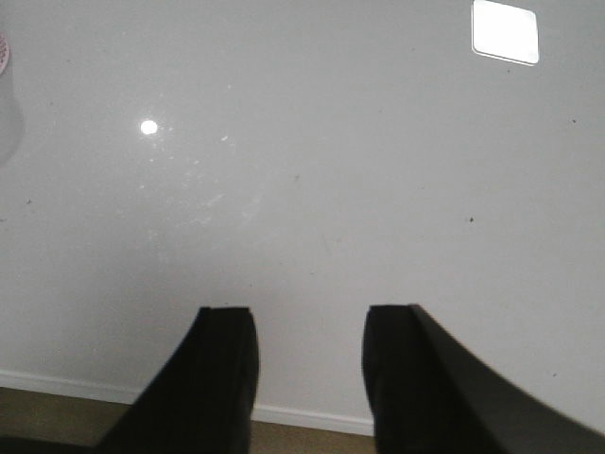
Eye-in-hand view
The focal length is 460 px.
From the look of it, the spot at x=559, y=326 is 37cm from the camera.
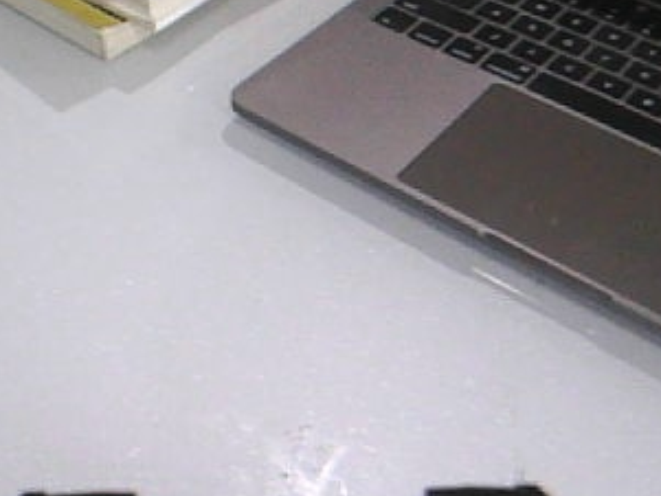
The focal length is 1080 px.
From the look of it, the spot at x=587, y=249 is 42cm from the camera.
